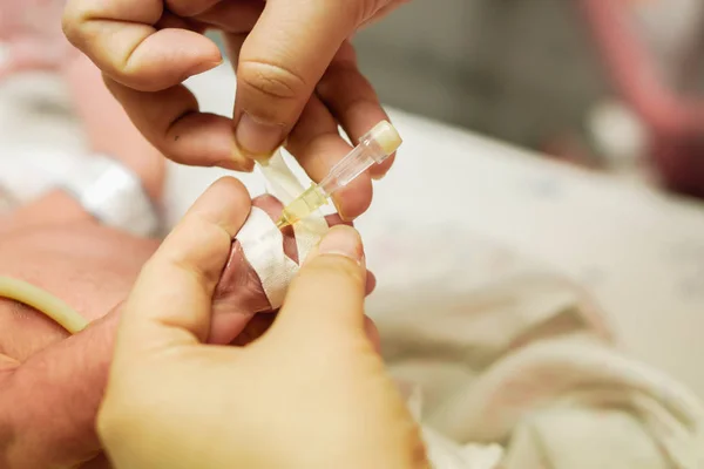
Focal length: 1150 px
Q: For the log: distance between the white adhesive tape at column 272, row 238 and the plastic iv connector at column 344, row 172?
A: Taking depth into account, the white adhesive tape at column 272, row 238 and the plastic iv connector at column 344, row 172 are 28 millimeters apart.
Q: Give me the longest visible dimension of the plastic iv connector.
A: At its longest, the plastic iv connector measures roughly 42 millimeters.
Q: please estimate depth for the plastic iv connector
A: The distance from the camera to the plastic iv connector comes out to 316 millimeters.
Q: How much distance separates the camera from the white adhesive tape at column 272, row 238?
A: The white adhesive tape at column 272, row 238 sits 306 millimeters from the camera.
